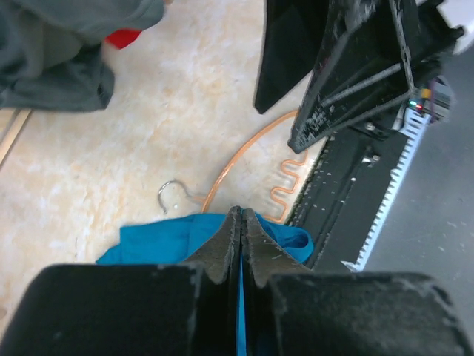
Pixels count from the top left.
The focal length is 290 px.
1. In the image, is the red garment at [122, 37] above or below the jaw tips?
The red garment at [122, 37] appears above the jaw tips in the image.
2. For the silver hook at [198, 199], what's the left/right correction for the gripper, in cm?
Something like 7.1 cm to the left.
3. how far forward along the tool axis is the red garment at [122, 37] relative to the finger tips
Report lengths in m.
0.251 m.
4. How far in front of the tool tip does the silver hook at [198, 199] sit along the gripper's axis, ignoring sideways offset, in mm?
192 mm in the pointing direction.
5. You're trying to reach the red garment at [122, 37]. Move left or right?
Easy: left.
